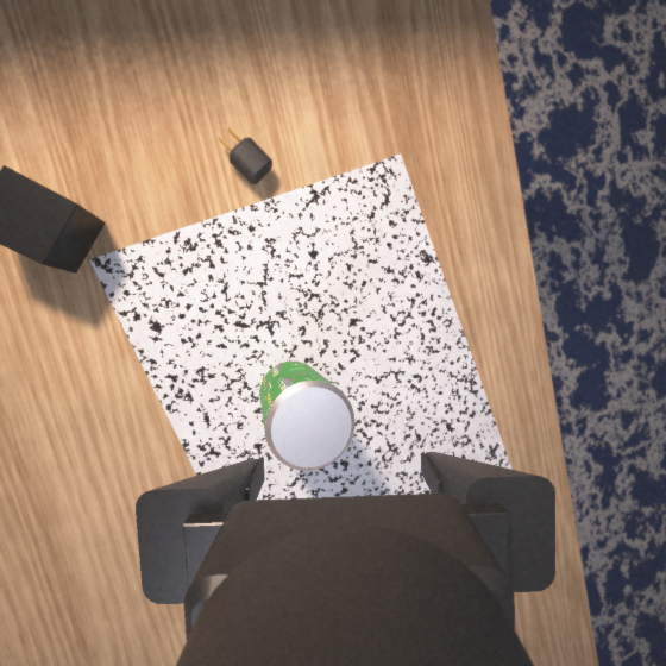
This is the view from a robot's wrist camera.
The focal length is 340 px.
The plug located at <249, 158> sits 32.1 centimetres from the camera.
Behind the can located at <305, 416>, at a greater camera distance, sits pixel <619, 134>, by 110.6 centimetres.
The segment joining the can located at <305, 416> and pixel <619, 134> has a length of 180.0 centimetres.
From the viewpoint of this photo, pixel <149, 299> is 32.5 centimetres away.
